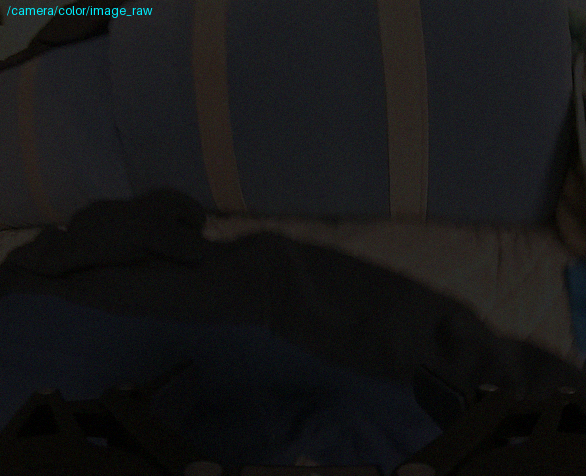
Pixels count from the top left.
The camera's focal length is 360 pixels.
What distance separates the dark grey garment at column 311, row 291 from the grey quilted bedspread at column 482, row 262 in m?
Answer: approximately 0.186 m
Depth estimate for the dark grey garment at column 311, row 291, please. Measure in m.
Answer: approximately 0.336 m
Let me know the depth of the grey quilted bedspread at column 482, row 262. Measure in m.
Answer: approximately 0.354 m
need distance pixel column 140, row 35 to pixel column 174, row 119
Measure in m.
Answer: approximately 0.136 m
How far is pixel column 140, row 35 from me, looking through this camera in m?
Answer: approximately 0.413 m
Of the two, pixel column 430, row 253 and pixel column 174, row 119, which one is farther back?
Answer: pixel column 174, row 119
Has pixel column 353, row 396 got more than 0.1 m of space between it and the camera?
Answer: yes
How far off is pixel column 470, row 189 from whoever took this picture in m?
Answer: approximately 0.361 m
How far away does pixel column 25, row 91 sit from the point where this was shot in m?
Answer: approximately 0.472 m
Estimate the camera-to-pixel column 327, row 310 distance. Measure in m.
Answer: approximately 0.316 m
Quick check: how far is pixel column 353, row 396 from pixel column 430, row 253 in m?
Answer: approximately 0.189 m
